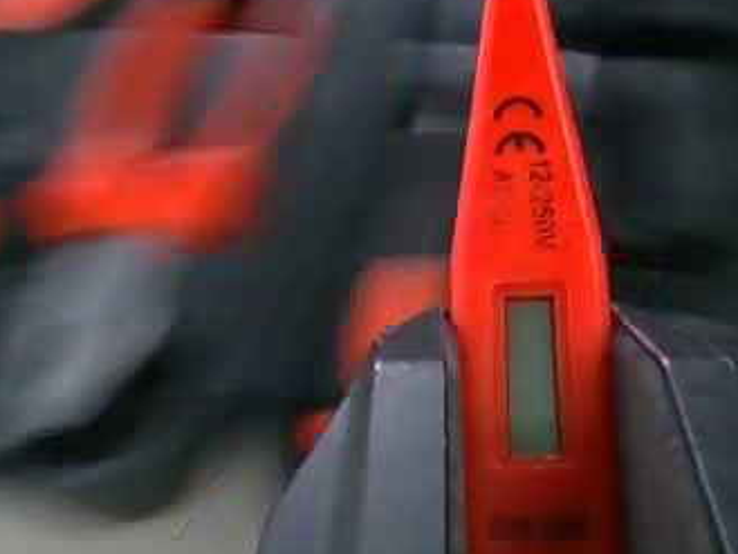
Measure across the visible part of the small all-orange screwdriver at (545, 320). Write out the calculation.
Actual span ≈ 1.6 cm
Edge pixels: (454, 323), (608, 318)
Span in the image = √((608 - 454)² + (323 - 318)²) = 154 px
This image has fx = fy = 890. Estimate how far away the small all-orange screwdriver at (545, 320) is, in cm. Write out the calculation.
Depth = focal length · actual span / span in the image = 890 · 1.6 / 154 = 9.2 cm
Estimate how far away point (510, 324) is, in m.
0.090
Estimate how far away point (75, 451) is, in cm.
16.6
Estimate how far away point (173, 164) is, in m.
0.205
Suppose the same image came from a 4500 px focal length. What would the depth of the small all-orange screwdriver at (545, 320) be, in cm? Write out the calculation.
Depth = focal length · actual span / span in the image = 4500 · 1.6 / 154 = 46.8 cm
